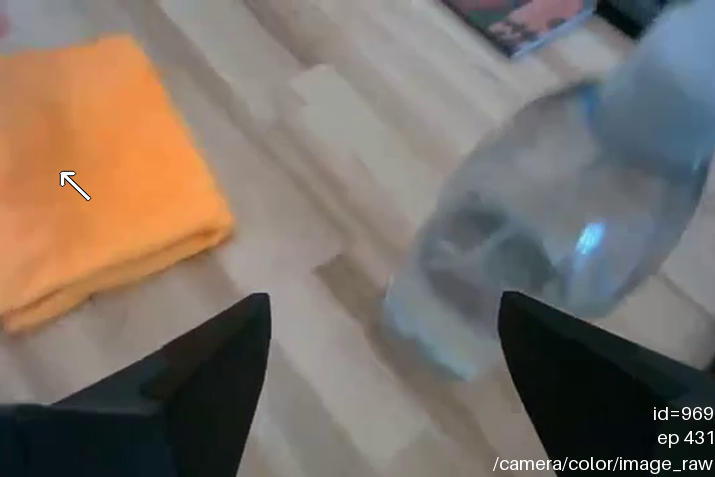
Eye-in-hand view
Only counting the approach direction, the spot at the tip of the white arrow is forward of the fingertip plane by 0.19 m.
